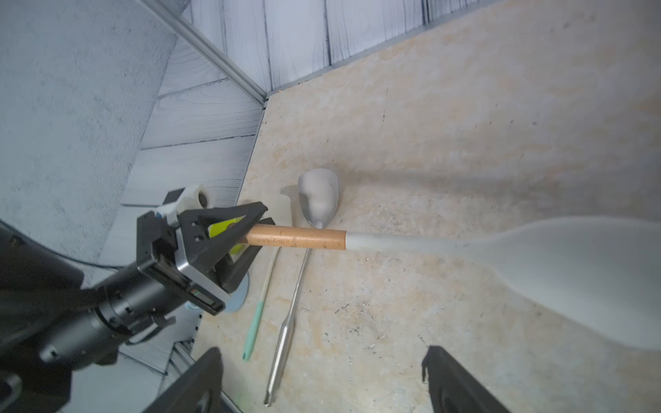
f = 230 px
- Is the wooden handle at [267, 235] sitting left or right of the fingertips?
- Left!
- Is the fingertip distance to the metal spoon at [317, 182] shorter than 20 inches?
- yes
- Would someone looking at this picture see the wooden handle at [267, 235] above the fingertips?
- Yes.
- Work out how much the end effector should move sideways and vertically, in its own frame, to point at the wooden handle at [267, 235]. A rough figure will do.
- Left by 0.06 meters and down by 0.02 meters.
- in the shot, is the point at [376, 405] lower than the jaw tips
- Yes.
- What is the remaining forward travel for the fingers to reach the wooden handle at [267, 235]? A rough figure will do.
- Roughly 0.12 meters.
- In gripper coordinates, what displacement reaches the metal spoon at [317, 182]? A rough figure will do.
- Left by 0.02 meters, down by 0.05 meters and forward by 0.35 meters.
